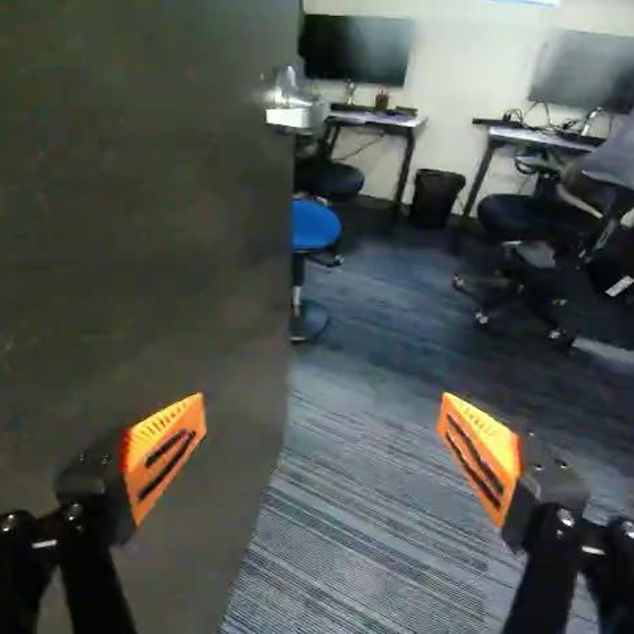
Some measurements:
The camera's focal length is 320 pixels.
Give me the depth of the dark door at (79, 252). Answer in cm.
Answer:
18.2cm
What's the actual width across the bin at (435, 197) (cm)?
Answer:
32.1cm
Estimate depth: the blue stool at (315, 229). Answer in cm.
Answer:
120.8cm
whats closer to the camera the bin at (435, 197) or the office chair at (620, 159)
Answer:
the office chair
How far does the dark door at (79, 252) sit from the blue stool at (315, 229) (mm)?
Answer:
1091mm
